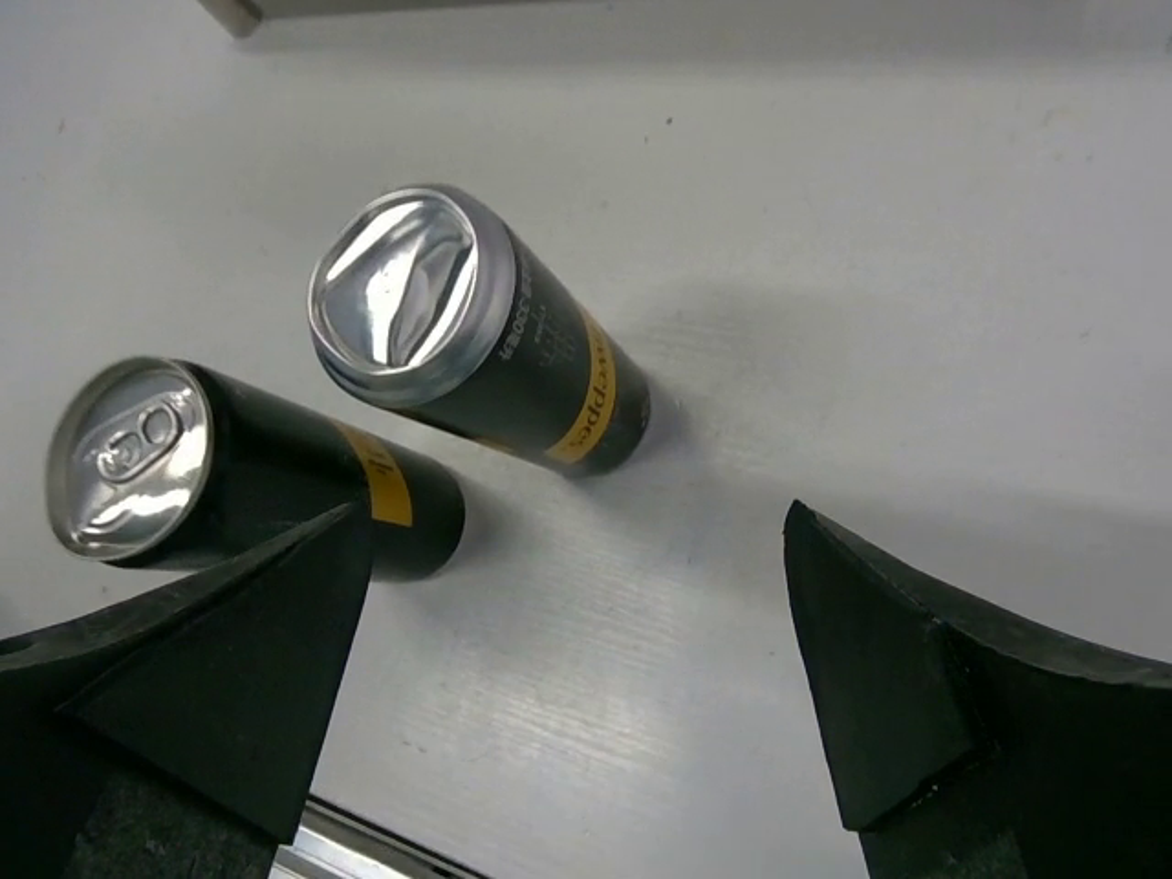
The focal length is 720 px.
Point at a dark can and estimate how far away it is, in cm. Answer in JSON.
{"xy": [442, 321], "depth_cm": 16.2}
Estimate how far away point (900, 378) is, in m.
0.269
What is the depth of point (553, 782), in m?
0.273
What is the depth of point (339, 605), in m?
0.132
